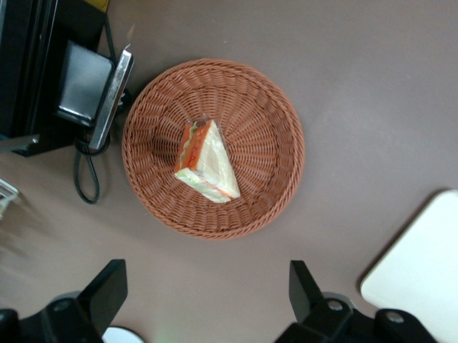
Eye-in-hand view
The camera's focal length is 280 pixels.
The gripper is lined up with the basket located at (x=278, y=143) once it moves 0.095 metres right and 0.054 metres up.
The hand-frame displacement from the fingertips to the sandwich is 0.021 metres left, 0.034 metres up and 0.237 metres forward.
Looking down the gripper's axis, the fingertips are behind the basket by 0.319 metres.
